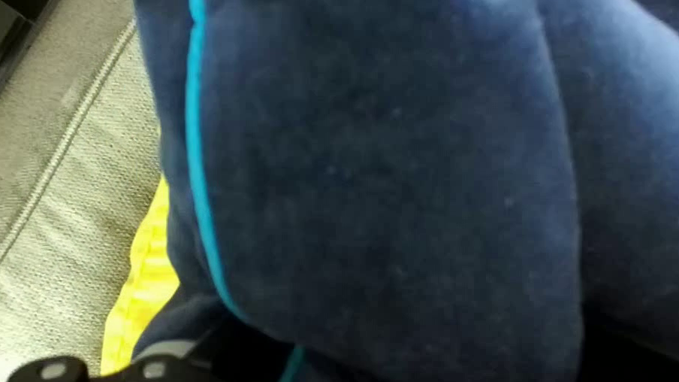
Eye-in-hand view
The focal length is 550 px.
Query: Please tell me the depth of the spot at [373, 358] as seen from the camera. Answer in mm. Answer in a sentence.
Result: The depth is 93 millimetres.
Query: Distance, the cushion at [396, 188] to the spot at [373, 358]? Answer in mm. Tell me briefly.
Result: Just about 29 millimetres.
Query: How far does the camera sit from the cushion at [396, 188]? Answer in mm. Answer in a sentence.
Result: That's 91 millimetres.
Query: I want to know how far the spot at [183, 363] is from the camera. Answer in mm. Answer in a sentence.
Result: Its depth is about 102 millimetres.
Query: What's the camera depth reading for the spot at [592, 249]? Answer in mm. Tell me briefly.
Result: 107 millimetres.
Query: Could you check if the spot at [484, 377] is closer to the camera than 120 millimetres? (yes/no)
Result: Yes.
Query: How far is the spot at [236, 184] from me, looking through this camera? Answer in mm. Answer in a sentence.
Result: It's 92 millimetres away.
Query: From the camera, how far is the spot at [398, 151]? Answer in mm. Tell me briefly.
Result: Approximately 91 millimetres.
